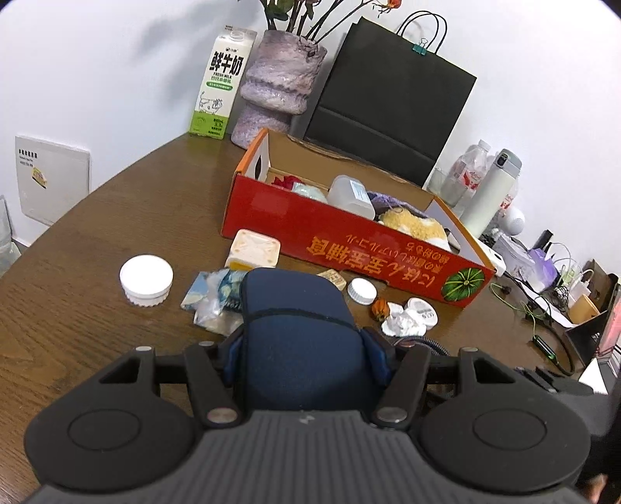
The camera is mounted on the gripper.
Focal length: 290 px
(1) Would pixel (413, 177) be farther from the viewpoint than pixel (64, 247)?
Solution: Yes
(2) how far is pixel (333, 34) from pixel (346, 401) in real life
Solution: About 25.3 inches
(3) How far are pixel (413, 177) and pixel (358, 72) from each other?
Solution: About 9.1 inches
(4) Pixel (252, 371): less than 8 inches from camera?
Solution: Yes
